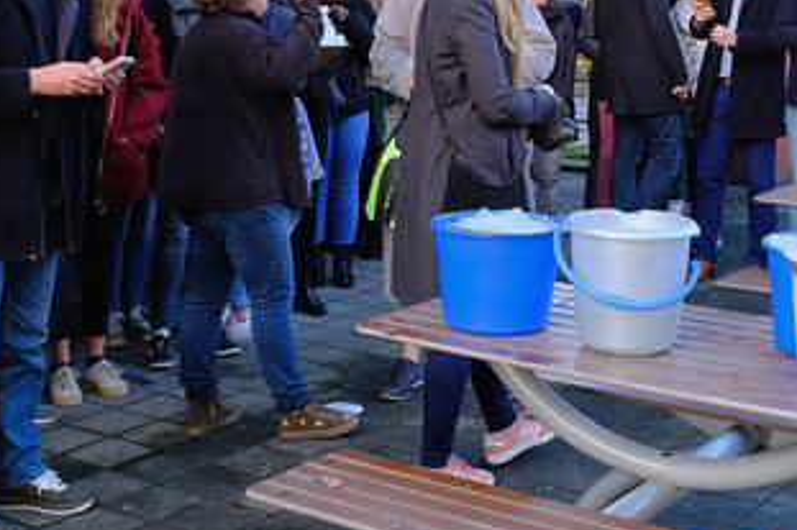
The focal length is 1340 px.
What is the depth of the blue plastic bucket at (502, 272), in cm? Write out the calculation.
Endpoints: (494, 210), (494, 336)
True span ~ 29.3 cm
Apparent span = 336 - 210 = 126 px
Depth = focal length * true span / apparent span = 1340 * 29.3 / 126 = 311.6 cm
